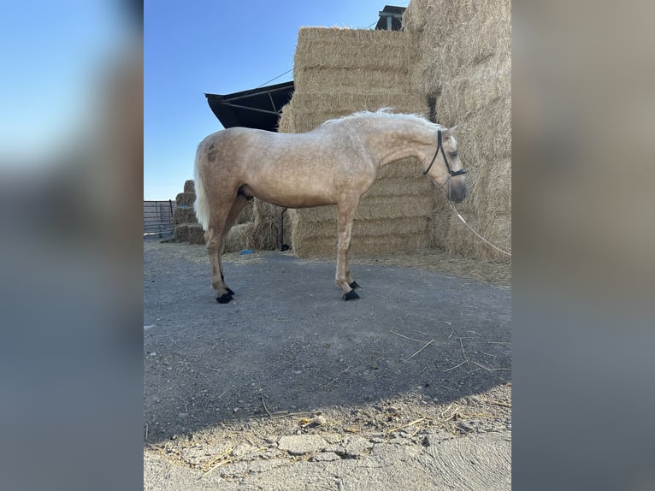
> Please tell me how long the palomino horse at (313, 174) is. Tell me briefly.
7.6 ft, roughly.
